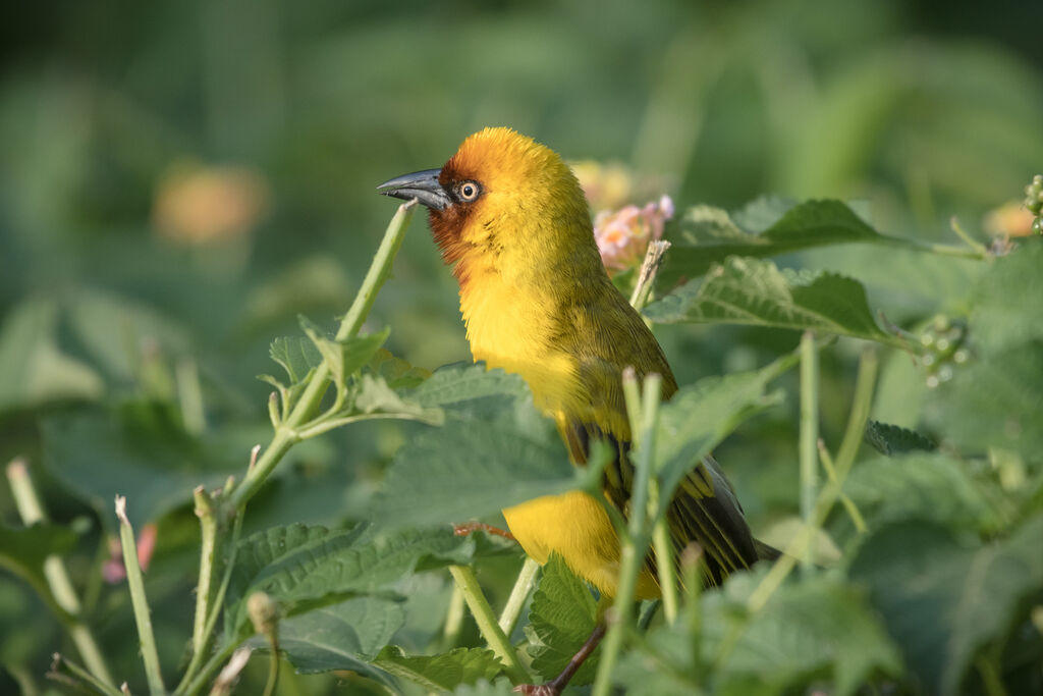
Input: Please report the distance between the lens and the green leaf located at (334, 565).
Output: about 32.8 cm
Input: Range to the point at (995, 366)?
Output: about 30.2 cm
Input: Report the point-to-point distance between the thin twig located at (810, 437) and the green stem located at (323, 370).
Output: about 8.9 cm
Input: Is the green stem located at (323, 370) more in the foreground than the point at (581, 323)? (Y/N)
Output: Y
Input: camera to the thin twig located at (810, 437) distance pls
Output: about 30.6 cm
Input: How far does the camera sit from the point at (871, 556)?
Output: about 29.0 cm
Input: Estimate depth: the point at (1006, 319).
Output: about 31.3 cm
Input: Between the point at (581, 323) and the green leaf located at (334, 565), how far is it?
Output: about 14.8 cm
